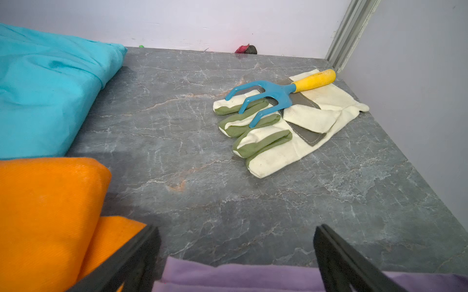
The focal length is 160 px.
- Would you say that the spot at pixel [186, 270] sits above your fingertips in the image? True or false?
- False
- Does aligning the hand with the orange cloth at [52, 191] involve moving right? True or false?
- False
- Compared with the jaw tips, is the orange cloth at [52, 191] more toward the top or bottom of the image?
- Top
